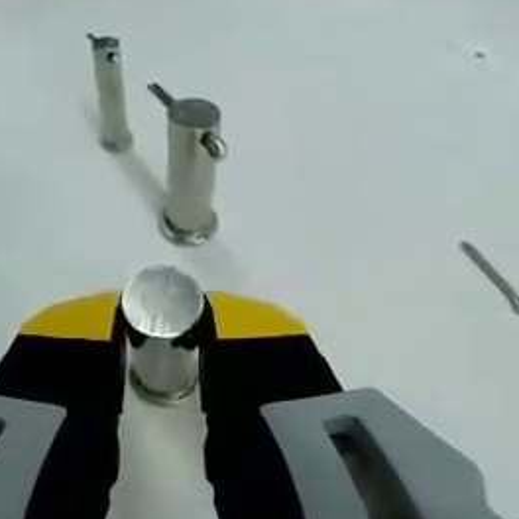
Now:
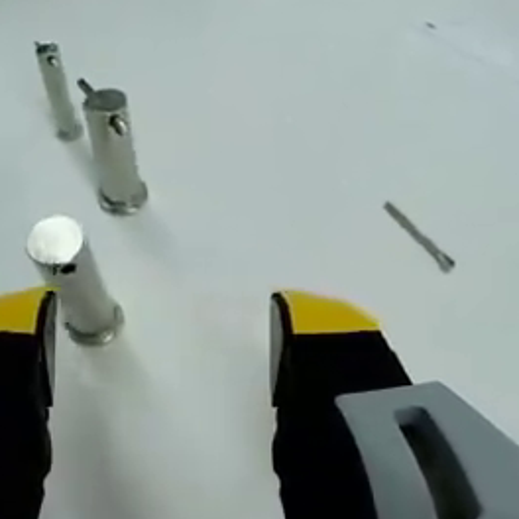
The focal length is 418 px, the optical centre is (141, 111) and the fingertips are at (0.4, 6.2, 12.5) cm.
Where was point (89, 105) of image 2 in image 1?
[173, 117]
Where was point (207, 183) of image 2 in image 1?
[281, 212]
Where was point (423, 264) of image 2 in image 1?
[498, 306]
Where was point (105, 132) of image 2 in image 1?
[191, 152]
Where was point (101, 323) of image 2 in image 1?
[175, 384]
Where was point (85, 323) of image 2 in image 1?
[157, 382]
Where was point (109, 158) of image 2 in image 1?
[187, 181]
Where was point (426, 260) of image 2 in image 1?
[500, 301]
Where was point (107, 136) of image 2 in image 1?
[193, 156]
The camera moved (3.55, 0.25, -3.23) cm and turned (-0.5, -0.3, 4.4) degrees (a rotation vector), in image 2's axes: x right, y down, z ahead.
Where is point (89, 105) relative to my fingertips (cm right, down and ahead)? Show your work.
Match in image 1: (173, 117)
Lens distortion: small
Corrected for the turn = (173, 117) rotated by (0.5, 0.3, -4.4) degrees = (175, 111)
Disparity in x = 175 − 89 = 86 px
Pixels from centre = 175 − 141 = 34 px
Depth = (focal length × move right − pixels from centre × move ahead) ÷ disparity = (418 × 3.55 − 34 × (-3.23)) ÷ 86 = (1483.9 − (-109.82)) ÷ 86 = 1593.72 ÷ 86 = 18.5 cm
Right of the camera = (x − centre x) × depth ÷ focal length = (89 − 141) × 18.5 ÷ 418 = -2.3 cm
Down from the camera = (y − centre y) × depth ÷ focal length = (105 − 111) × 18.5 ÷ 418 = -0.3 cm
From the fingertips = (right, down, depth) − fingertips = (-2.3, -0.3, 18.5) − (0.4, 6.2, 12.5) = (-2.7, -6.5, 6.0) cm
Between the fingers? no
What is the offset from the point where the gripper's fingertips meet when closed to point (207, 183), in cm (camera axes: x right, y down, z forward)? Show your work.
Match in image 1: (281, 212)
Lens distortion: too large to triangulate
Depth ≈ 22.2 cm
Right of the camera = (x − centre x) × depth ÷ focal length = (207 − 141) × 22.2 ÷ 418 = 3.5 cm
Down from the camera = (y − centre y) × depth ÷ focal length = (183 − 111) × 22.2 ÷ 418 = 3.8 cm
From the fingertips = (right, down, depth) − fingertips = (3.5, 3.8, 22.2) − (0.4, 6.2, 12.5) = (3.1, -2.4, 9.7) cm
Between the fingers? no
